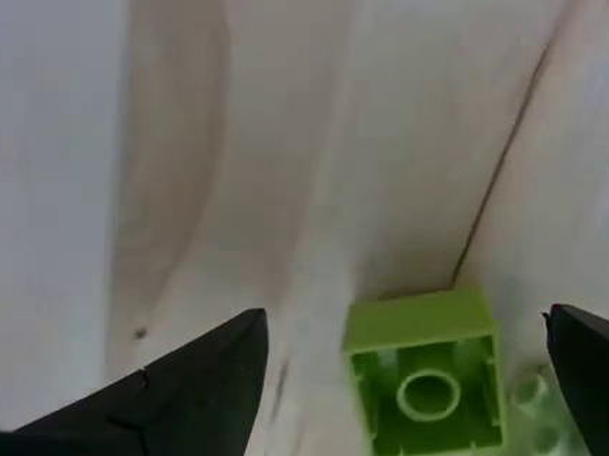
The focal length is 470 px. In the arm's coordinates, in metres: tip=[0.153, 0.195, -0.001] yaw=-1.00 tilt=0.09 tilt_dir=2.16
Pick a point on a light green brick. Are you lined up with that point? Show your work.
Light green brick: at (424, 374)
Going straight down, the gripper lands at: (420, 333)
Offset right in the image ≈ 0.000 m
Offset up in the image ≈ -0.001 m
Image right, in the arm's axes = (cos(yaw), sin(yaw)) = (cos(-1.00), sin(-1.00)) = (0.540, -0.841)
Image up, in the arm's axes = (-sin(yaw), cos(yaw)) = (0.841, 0.540)
Move = offset right · image right + offset up · image up = 0.000 · (0.540, -0.841) + (-0.001) · (0.841, 0.540) = (-0.001, -0.001) m
New position = tip + move = (0.153, 0.195) + (-0.001, -0.001) = (0.152, 0.194) m
Distance to move = √((-0.001)² + (-0.001)²) = 0.001 m
Lined up (within 0.02 m)? 0.001 < 0.02, so yes
